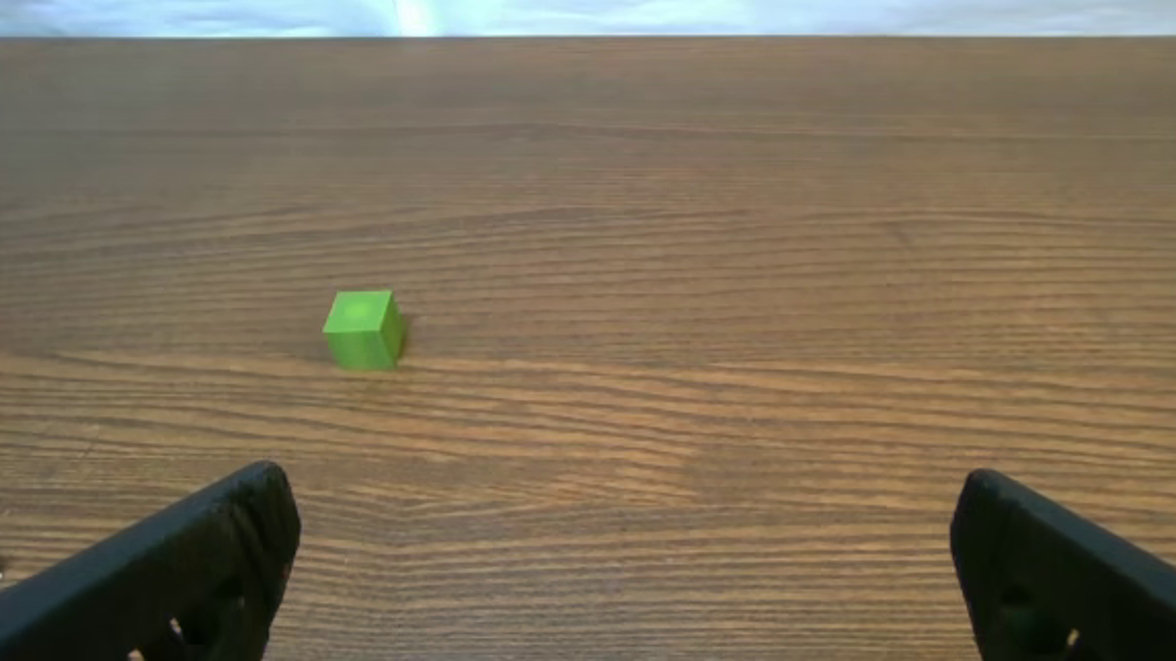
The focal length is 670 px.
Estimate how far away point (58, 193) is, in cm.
43.3
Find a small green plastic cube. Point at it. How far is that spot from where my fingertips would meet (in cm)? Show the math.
Where the fingertips would meet: at (622, 505), depth ≈ 9.9 cm
Small green plastic cube: at (366, 323), depth ≈ 31.0 cm
Forward = object depth - fingertip depth = 31.0 - 9.9 = 21.1 cm
Right of the fingertips ≈ -11.8 cm
Down from the fingertips ≈ -1.9 cm
Straight-line distance = √(forward² + right² + down²) = √(21.1² + (-11.8)² + (-1.9)²) = 24.2 cm
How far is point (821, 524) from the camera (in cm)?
25.7
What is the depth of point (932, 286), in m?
0.356
